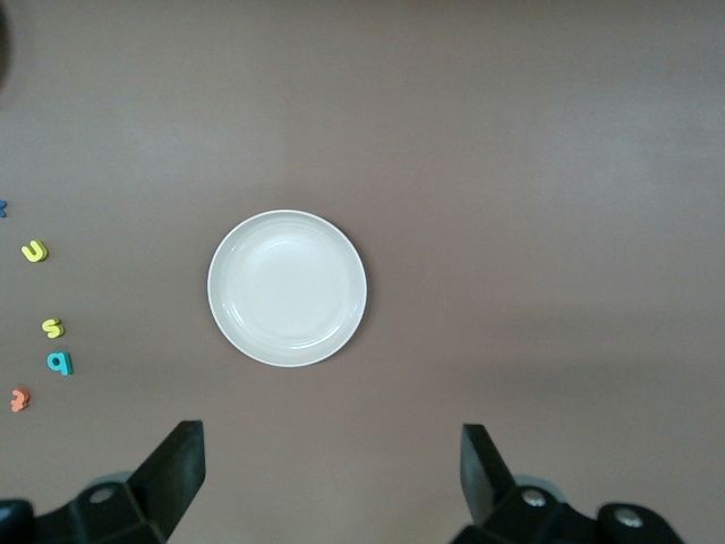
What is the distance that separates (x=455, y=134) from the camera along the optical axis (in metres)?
0.538

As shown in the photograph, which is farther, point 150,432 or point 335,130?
point 150,432

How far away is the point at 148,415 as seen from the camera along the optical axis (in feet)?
1.972

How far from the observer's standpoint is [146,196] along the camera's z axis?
55.8cm

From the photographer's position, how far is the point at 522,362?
575 millimetres

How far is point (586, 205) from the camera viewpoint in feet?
1.790

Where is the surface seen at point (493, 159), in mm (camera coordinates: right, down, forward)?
(158, -142, 541)

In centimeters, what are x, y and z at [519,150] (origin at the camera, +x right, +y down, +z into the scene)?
(19.0, -15.2, 53.8)

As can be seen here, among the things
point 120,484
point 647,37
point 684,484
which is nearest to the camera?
point 120,484

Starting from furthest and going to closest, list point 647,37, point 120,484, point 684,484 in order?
point 684,484 > point 647,37 > point 120,484

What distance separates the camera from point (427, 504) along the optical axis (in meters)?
0.608

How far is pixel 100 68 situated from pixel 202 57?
5.09 inches

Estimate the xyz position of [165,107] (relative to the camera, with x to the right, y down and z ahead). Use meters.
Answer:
(-0.248, -0.208, 0.542)

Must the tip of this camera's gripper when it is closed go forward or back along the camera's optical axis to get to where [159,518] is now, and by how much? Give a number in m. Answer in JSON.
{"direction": "back", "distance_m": 0.046}

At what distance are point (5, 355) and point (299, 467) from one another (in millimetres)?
431

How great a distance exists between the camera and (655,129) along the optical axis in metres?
0.531

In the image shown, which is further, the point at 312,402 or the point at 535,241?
the point at 312,402

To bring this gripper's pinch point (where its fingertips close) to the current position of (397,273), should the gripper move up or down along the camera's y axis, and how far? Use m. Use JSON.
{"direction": "up", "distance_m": 0.060}

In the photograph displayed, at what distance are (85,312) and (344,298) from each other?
350mm

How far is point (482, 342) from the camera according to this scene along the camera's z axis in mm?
573

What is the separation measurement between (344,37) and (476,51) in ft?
0.522

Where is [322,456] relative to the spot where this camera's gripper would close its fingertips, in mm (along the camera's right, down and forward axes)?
(-48, 192, 438)

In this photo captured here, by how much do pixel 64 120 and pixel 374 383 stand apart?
52.0 centimetres

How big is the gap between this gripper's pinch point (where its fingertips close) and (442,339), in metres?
0.426

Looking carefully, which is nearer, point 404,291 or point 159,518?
point 159,518

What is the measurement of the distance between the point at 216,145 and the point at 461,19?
33.4cm

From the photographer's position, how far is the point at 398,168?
54.5 centimetres
